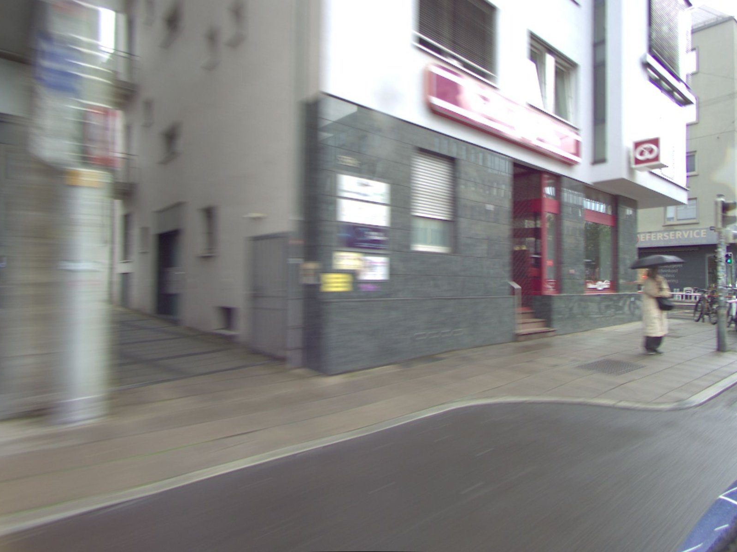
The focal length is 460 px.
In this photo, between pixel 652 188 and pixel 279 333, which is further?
pixel 652 188

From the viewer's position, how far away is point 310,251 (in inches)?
273

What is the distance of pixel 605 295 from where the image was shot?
12.6 m

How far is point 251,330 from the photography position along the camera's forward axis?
8.07m

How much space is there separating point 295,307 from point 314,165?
208 cm

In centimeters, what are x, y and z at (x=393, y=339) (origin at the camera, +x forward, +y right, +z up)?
(730, 39, -98)

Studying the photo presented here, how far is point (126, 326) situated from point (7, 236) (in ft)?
24.4

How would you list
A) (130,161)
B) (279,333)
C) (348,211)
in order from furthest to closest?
(130,161)
(279,333)
(348,211)

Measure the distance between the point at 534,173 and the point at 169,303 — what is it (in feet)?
34.7

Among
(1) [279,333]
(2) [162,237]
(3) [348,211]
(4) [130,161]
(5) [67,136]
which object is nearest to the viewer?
(5) [67,136]

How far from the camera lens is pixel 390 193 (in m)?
7.52

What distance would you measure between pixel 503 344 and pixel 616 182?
6935 millimetres

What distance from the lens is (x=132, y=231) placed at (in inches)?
589

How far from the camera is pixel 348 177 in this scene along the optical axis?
6.93 metres

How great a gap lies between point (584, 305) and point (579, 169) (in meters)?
3.41

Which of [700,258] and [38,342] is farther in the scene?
[700,258]

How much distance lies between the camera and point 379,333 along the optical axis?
7.08 m

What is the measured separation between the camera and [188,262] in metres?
10.9

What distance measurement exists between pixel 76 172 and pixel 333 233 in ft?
11.0

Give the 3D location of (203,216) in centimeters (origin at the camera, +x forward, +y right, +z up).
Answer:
(1038, -375, 130)

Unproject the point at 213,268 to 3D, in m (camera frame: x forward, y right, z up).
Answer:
(9.78, -3.33, 0.15)

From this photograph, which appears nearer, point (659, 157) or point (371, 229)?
point (371, 229)

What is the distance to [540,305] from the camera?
11160 mm
